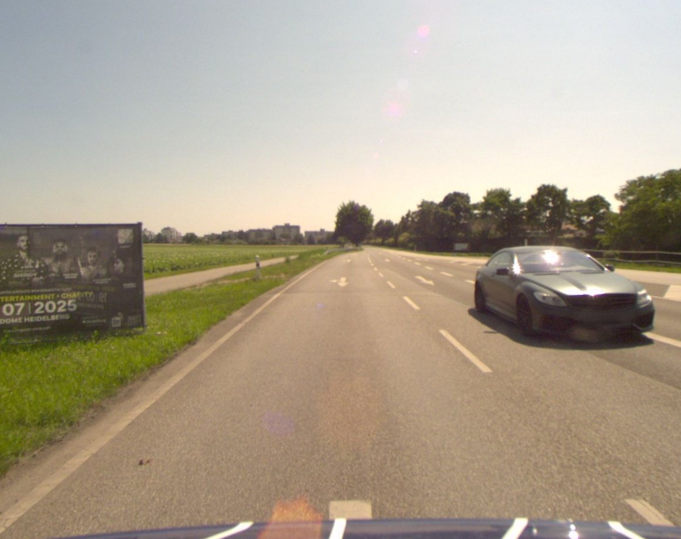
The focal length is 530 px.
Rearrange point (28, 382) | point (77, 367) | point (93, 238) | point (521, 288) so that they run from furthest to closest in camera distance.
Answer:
1. point (521, 288)
2. point (93, 238)
3. point (77, 367)
4. point (28, 382)

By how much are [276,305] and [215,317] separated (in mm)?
2947

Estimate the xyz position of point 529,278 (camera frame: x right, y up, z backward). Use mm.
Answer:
(3530, -168, -10015)

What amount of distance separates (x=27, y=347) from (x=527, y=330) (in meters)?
8.37

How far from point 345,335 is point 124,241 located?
4101mm

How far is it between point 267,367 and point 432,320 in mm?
4802

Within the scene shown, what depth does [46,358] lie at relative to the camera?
7.71m

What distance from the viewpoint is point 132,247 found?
878 centimetres

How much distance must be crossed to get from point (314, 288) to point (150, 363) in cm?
1208

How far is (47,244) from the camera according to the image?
8.22 metres

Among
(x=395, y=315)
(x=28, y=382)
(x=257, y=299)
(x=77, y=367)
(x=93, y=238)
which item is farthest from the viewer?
(x=257, y=299)

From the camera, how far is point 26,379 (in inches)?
237

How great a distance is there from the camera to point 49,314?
827 cm

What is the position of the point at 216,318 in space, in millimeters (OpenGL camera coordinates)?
(-2661, -1028, -11485)

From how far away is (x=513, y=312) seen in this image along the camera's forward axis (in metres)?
9.50

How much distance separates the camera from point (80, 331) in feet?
27.8

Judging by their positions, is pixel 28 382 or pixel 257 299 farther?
pixel 257 299

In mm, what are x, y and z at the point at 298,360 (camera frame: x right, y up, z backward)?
(-629, -1319, -7908)

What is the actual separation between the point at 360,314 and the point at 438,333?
2898 millimetres

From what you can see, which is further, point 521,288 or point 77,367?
point 521,288

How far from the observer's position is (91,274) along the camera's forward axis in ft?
27.9

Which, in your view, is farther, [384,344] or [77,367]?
[384,344]

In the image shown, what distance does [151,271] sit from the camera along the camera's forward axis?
2863 centimetres
